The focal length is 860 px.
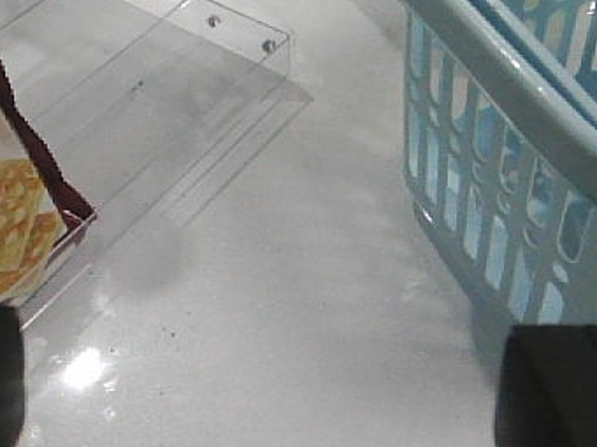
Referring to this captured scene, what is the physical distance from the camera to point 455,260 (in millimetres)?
442

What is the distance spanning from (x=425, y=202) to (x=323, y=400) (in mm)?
118

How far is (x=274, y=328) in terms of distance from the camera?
17.09 inches

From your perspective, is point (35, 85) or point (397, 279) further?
point (35, 85)

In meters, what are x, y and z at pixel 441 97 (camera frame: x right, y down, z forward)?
(0.063, -0.056, 0.377)

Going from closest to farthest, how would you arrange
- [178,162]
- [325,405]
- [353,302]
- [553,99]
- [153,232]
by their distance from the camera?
[553,99] < [325,405] < [353,302] < [153,232] < [178,162]

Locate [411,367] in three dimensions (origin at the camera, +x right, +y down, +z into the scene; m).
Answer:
(0.054, 0.069, 0.421)

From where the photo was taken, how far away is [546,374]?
97 millimetres

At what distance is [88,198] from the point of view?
486 millimetres

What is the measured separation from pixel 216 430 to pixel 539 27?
0.268m

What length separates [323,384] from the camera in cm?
41.5

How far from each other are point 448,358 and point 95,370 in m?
0.171

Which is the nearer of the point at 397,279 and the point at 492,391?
the point at 492,391

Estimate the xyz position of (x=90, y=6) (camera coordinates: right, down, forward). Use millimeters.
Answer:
(-147, -154, 597)

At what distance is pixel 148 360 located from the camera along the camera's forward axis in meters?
0.422

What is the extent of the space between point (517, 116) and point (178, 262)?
23.3 cm

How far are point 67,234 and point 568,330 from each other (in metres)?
0.369

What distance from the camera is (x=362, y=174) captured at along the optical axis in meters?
0.498

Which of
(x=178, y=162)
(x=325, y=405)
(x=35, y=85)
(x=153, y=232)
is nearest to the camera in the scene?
(x=325, y=405)

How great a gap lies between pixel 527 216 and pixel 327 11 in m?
0.292

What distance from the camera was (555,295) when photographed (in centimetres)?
35.7

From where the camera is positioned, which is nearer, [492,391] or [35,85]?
[492,391]

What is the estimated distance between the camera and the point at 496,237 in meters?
0.394
